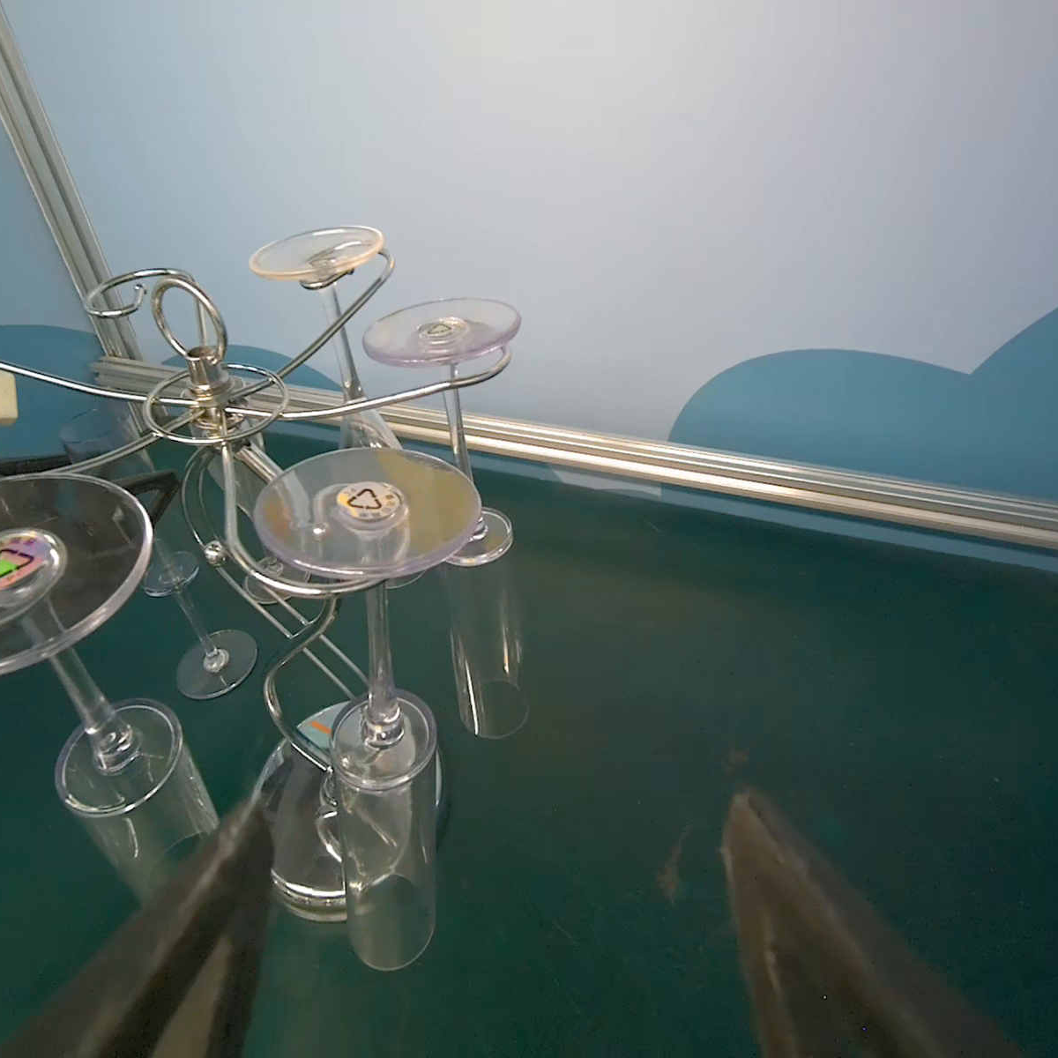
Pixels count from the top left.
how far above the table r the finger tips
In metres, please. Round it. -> 0.35 m.
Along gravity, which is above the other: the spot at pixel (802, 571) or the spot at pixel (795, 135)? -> The spot at pixel (795, 135).
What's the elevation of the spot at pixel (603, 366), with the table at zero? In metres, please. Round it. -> 0.14 m.
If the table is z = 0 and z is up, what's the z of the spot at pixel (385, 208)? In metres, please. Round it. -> 0.28 m.
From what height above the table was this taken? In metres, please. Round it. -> 0.44 m.
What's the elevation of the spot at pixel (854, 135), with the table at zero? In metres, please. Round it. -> 0.35 m.
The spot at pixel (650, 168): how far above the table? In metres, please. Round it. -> 0.32 m.
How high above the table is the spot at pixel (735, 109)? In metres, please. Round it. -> 0.37 m.
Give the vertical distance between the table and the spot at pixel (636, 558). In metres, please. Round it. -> 0.00 m.
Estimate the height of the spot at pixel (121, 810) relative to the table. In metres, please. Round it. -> 0.23 m.
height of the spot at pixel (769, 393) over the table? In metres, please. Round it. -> 0.13 m.
